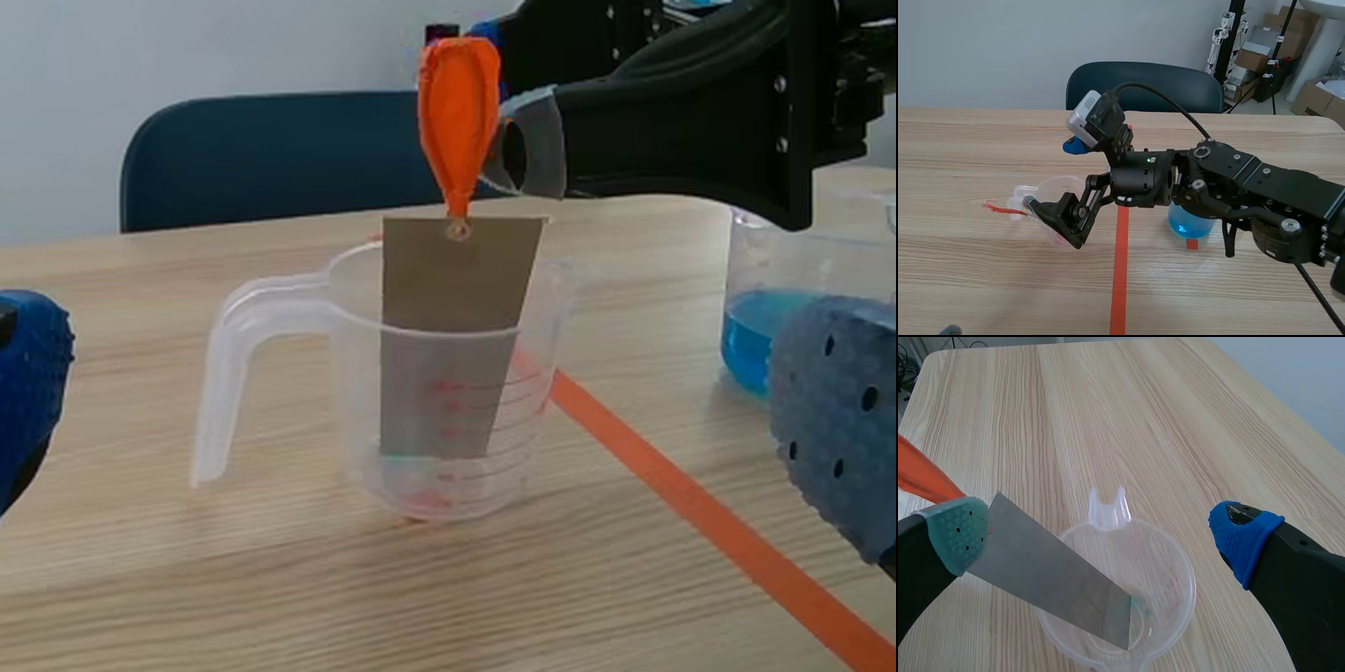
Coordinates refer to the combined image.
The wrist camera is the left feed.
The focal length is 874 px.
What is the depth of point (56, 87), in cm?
133.2
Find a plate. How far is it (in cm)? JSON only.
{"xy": [458, 319], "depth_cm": 29.2}
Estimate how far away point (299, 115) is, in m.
0.778
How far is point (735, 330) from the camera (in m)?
0.413
